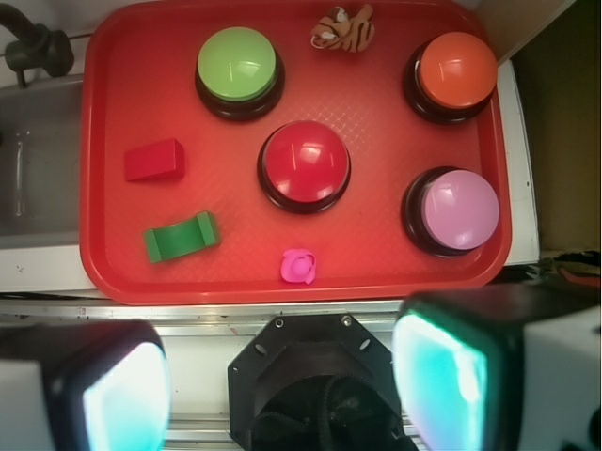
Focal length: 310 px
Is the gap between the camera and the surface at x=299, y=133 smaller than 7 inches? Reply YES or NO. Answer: NO
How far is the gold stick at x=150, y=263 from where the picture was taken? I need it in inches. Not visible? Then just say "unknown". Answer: unknown
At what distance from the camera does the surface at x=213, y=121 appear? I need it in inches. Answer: I'd say 11.9 inches.
